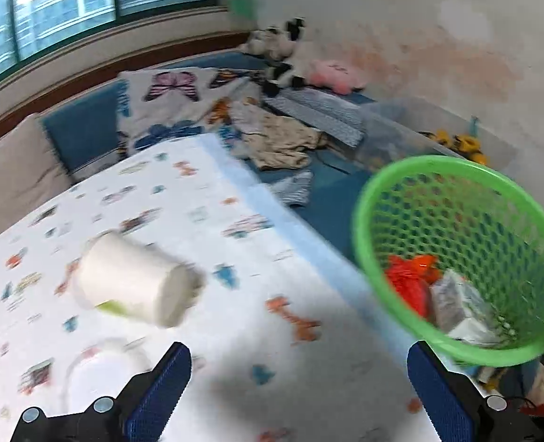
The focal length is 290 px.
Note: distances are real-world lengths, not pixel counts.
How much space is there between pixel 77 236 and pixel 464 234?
0.55m

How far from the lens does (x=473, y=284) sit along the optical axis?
38.5 cm

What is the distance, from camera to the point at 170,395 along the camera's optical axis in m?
0.08

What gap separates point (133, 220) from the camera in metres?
0.33

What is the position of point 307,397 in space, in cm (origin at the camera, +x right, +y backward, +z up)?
(2.3, -17.3, -12.1)

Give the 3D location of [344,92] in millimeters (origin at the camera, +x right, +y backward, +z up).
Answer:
(272, -1043, 517)

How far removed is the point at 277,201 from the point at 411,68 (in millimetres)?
876

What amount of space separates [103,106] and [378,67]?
1.06m

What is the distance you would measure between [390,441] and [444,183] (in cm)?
32.7

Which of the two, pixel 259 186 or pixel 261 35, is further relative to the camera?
pixel 261 35

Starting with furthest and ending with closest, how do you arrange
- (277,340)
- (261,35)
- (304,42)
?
(261,35) > (304,42) > (277,340)

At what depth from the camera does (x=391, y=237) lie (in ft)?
1.28

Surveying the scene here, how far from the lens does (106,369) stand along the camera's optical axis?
0.622 feet

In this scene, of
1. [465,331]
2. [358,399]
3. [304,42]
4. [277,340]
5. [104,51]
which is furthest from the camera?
[104,51]

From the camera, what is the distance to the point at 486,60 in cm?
59.8

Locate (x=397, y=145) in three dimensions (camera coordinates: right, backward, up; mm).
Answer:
(336, -729, 217)

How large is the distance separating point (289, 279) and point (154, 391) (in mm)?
186

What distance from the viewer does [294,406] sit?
169 mm

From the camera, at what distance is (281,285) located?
9.81 inches

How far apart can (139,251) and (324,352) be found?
16.5 cm

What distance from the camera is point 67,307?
9.35 inches

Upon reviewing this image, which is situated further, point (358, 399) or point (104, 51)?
point (104, 51)

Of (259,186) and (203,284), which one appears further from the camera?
(259,186)
